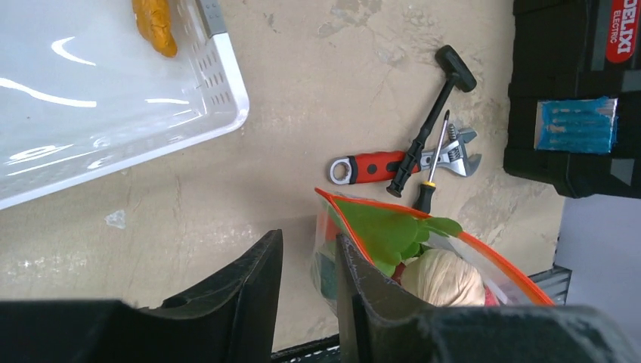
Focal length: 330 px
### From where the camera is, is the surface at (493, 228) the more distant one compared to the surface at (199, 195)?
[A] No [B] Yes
B

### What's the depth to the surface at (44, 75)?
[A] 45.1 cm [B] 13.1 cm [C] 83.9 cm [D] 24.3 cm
D

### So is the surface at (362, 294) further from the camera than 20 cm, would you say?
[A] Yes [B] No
B

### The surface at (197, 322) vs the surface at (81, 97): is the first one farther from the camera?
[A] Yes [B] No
B

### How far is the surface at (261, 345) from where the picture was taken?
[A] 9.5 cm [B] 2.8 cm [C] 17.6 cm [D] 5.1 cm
A

